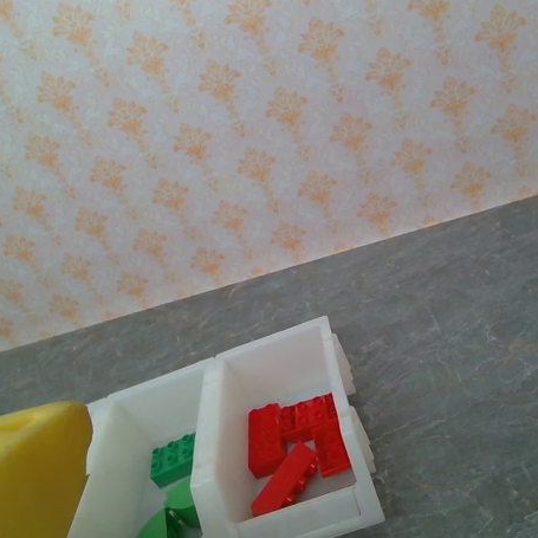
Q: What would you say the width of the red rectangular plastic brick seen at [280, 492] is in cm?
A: Approx. 2.5 cm.
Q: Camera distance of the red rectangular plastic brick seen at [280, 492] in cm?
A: Approx. 36.5 cm.
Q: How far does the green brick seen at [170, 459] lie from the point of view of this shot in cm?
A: Approx. 44.5 cm.
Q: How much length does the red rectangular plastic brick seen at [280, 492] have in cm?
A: Approx. 5.9 cm.
